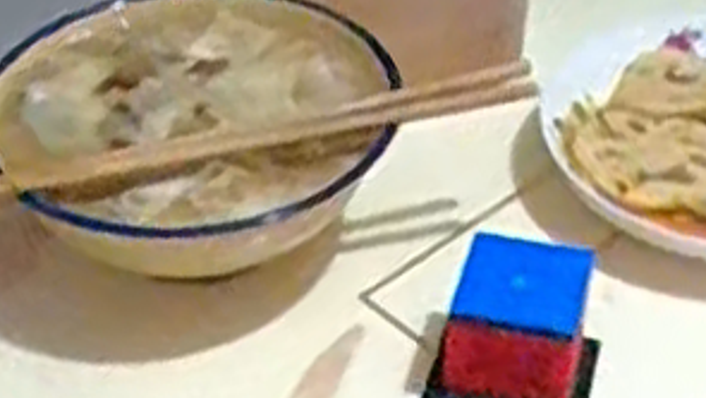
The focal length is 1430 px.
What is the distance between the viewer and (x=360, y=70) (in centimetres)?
63.0

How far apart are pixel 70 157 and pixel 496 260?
0.171 m

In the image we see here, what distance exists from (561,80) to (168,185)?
20.8 centimetres

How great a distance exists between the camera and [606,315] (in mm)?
601

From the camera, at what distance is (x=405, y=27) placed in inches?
26.91

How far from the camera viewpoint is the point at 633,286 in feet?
2.019

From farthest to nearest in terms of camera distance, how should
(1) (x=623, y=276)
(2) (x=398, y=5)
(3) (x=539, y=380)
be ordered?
(2) (x=398, y=5) > (1) (x=623, y=276) > (3) (x=539, y=380)

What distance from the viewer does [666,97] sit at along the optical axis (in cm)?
66.1

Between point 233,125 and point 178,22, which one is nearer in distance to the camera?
point 233,125

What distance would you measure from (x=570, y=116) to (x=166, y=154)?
0.641 feet

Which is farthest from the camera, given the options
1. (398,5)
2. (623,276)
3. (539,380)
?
(398,5)

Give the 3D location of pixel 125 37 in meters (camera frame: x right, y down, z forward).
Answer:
(-0.100, -0.071, 0.630)

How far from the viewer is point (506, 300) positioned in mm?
536

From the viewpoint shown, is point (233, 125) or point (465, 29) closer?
point (233, 125)

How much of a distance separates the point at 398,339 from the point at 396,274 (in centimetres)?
4.4

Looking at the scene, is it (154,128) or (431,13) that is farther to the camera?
(431,13)

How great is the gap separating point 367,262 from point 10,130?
162 millimetres

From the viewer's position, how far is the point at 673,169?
24.92 inches

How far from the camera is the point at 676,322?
60.4 centimetres

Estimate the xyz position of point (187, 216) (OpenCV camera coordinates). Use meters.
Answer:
(-0.064, 0.007, 0.552)

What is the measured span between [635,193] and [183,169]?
0.200m

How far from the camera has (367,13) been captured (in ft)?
2.233

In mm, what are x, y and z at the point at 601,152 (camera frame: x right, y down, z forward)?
(109, -20, 636)
